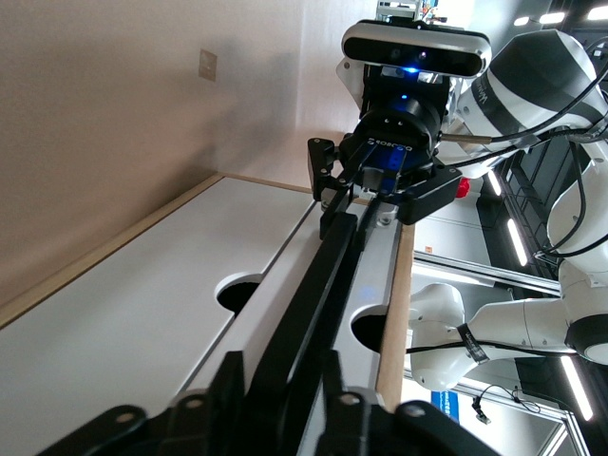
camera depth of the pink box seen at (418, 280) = Not in frame.
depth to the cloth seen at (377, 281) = No cloth in this image.
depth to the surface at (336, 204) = 27.2 cm.
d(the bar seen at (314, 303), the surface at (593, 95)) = 40.1 cm.
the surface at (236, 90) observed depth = 39.1 cm.
